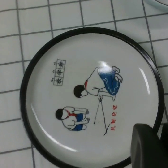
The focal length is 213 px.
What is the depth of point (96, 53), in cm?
31.7
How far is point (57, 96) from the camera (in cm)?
30.7
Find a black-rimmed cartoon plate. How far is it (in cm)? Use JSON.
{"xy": [91, 96], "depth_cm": 30.9}
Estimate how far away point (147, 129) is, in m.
0.10
